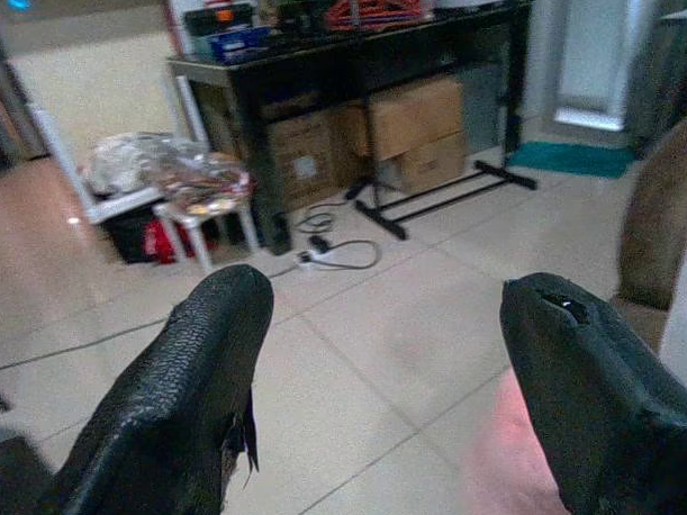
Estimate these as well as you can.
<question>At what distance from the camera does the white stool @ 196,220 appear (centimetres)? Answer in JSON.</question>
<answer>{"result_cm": 150.9}</answer>
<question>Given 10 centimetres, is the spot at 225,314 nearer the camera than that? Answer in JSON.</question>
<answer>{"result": true}</answer>
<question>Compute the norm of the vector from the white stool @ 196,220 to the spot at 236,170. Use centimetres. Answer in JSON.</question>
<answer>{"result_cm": 21.1}</answer>
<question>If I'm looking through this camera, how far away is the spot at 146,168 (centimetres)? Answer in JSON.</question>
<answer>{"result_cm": 164.1}</answer>
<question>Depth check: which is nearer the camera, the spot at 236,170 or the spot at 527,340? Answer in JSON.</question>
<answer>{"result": "spot at 527,340"}</answer>
